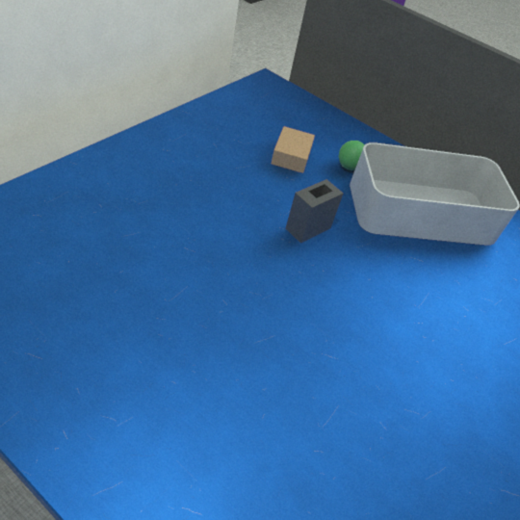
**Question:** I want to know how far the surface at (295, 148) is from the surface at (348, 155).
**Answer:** 3.9 in.

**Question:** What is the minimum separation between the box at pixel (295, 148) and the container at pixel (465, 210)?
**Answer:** 3.6 in.

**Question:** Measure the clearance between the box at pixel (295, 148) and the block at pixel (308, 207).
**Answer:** 4.5 in.

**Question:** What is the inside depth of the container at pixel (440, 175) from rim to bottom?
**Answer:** 3.2 in.

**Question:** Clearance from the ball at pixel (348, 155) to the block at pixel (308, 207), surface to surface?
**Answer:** 5.6 in.

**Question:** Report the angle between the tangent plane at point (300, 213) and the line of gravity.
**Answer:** 0 deg.

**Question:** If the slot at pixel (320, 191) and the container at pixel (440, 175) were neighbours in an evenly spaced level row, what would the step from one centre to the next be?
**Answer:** 9.2 in.

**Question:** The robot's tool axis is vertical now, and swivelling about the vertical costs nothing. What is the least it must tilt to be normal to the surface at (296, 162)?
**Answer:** 89 deg.

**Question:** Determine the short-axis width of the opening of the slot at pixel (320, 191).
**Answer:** 0.8 in.

